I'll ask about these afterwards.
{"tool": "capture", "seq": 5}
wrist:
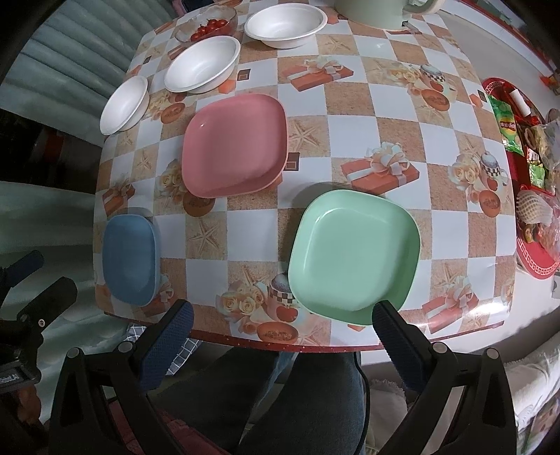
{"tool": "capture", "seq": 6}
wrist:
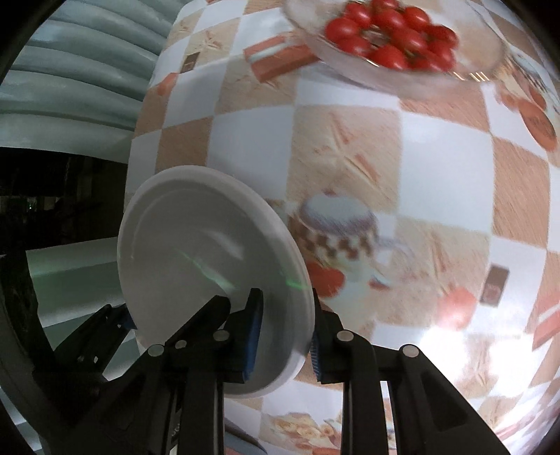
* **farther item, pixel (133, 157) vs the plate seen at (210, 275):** Pixel (133, 157)
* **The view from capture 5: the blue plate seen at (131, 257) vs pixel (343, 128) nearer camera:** Pixel (343, 128)
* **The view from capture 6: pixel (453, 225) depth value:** 4 inches
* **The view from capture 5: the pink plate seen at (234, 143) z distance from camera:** 10 inches
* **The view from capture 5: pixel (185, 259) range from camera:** 11 inches
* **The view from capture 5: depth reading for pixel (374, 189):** 9 inches
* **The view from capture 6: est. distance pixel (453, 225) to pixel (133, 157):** 13 inches
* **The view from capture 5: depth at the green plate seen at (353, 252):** 9 inches
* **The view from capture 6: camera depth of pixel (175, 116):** 7 inches
